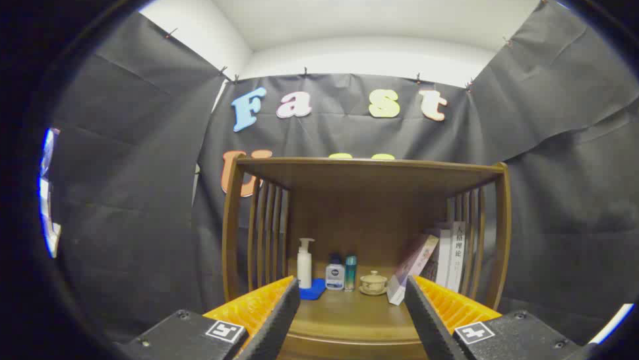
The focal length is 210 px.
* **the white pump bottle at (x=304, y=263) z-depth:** 59.1 cm
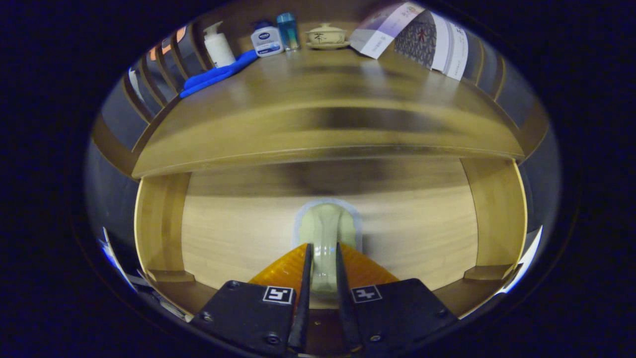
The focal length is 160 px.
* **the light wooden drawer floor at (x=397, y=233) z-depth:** 15.9 cm
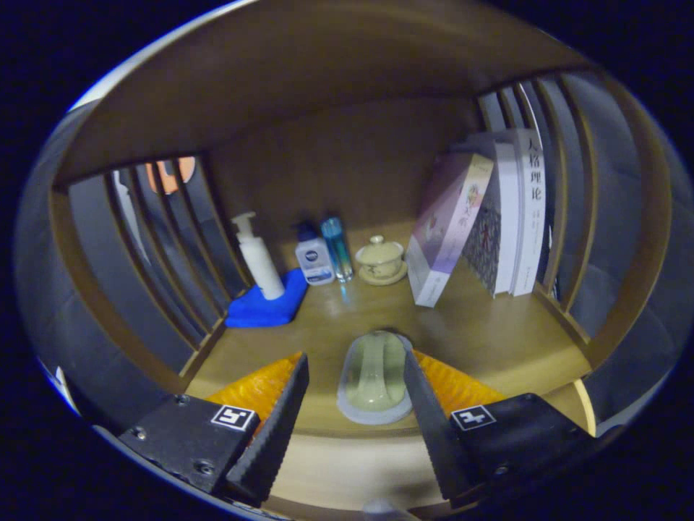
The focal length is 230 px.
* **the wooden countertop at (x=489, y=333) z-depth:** 23.3 cm
